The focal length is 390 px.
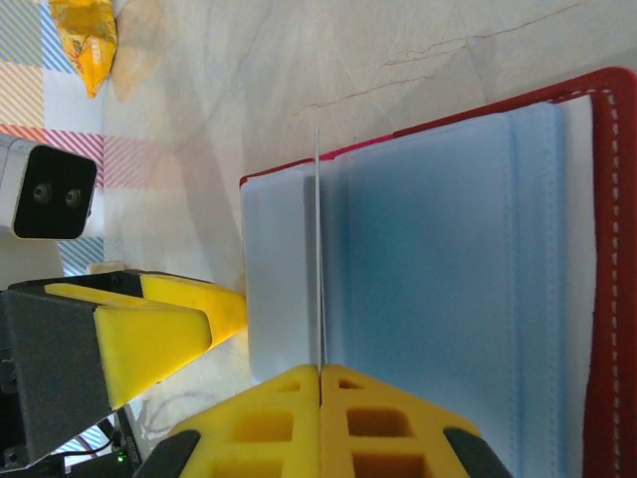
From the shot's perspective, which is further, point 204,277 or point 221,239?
point 204,277

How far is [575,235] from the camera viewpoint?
0.074 meters

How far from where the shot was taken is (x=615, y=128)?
72mm

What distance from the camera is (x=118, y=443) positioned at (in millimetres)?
505

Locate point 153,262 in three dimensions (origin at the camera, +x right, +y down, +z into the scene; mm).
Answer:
(-151, 21, 368)

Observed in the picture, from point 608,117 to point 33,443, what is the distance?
183 millimetres

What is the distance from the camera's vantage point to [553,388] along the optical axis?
0.248 ft

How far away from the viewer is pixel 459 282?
0.092 m

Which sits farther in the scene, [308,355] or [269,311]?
[269,311]

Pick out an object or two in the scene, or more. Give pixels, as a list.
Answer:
- card (318, 250)

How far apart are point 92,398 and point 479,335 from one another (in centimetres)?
12.1

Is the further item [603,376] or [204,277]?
[204,277]

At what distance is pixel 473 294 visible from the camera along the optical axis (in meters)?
0.089

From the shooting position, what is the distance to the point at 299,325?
147 mm

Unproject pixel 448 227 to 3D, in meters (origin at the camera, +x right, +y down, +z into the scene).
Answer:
(0.033, -0.003, 0.095)

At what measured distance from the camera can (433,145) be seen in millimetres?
98

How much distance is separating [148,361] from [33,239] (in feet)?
0.319

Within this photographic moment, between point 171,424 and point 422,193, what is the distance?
33.1cm
